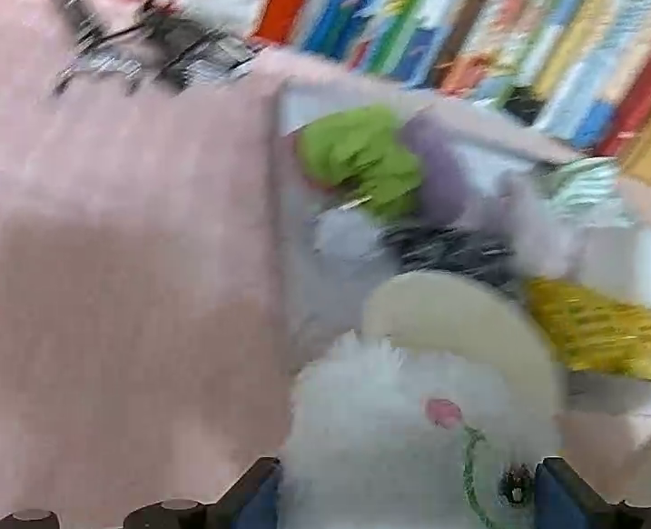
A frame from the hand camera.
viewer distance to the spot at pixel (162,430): 0.27 m
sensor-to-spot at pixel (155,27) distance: 0.47 m
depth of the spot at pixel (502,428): 0.15 m
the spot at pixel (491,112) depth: 0.66 m
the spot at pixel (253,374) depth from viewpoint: 0.31 m
